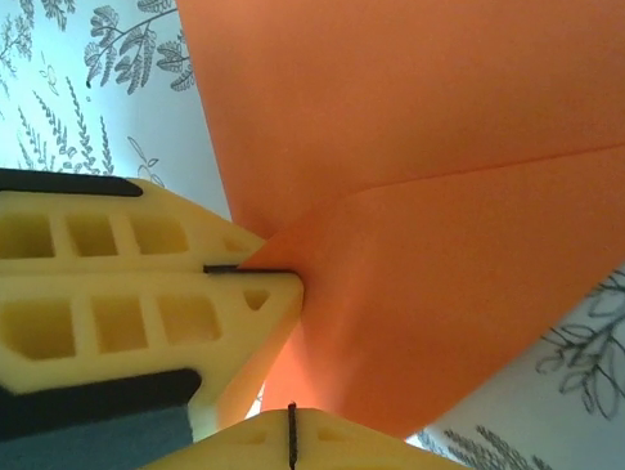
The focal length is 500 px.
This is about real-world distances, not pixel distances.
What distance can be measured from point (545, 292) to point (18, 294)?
7.5 cm

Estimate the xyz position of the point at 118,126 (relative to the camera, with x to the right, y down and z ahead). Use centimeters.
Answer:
(-6.1, -3.4, 15.5)

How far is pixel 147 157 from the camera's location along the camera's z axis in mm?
147

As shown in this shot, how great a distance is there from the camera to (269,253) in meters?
0.099

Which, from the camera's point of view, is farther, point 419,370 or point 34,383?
point 419,370

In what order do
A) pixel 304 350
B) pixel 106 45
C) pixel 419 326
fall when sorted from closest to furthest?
pixel 419 326 → pixel 304 350 → pixel 106 45

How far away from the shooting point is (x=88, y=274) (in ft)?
0.260

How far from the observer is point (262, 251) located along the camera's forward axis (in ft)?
0.324

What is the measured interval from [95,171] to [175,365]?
126mm

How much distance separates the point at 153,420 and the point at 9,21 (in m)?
0.207

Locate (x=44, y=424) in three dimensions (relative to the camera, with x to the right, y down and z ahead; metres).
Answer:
(-0.034, 0.024, 0.061)

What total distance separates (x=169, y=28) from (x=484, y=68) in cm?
8.2

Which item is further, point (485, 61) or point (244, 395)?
point (244, 395)

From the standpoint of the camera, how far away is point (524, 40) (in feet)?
0.211

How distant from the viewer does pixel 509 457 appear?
0.271 feet

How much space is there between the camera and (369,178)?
8.7 cm

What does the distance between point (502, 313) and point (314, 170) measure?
4.2 cm

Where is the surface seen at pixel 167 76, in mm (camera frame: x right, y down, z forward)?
(-37, -40, 127)

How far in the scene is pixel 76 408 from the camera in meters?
0.064

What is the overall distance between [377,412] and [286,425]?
0.074 ft

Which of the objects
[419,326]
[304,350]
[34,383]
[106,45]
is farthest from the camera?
[106,45]

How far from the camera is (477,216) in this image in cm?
7.4

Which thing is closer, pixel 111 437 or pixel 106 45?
pixel 111 437
